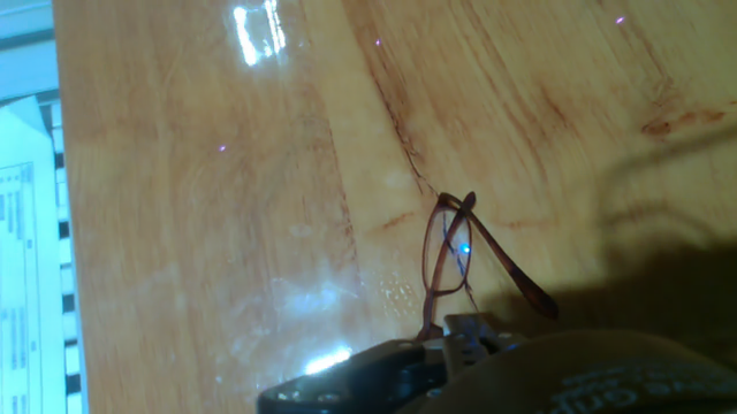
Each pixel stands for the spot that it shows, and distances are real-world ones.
Measured point to point, pixel (250, 91) and pixel (15, 228) are 16.5 centimeters apart.
The 3D distance between pixel (106, 189) and pixel (544, 161) comes to 26.5 centimeters.
Looking through the camera, pixel (250, 91) is about 33.0 centimeters away.
The range from the camera to pixel (15, 228) is 31.7 centimeters.
Pixel (61, 314) sits 30.5 centimeters from the camera.
The vector from pixel (61, 314) to pixel (388, 196) has a length of 20.3 centimeters.
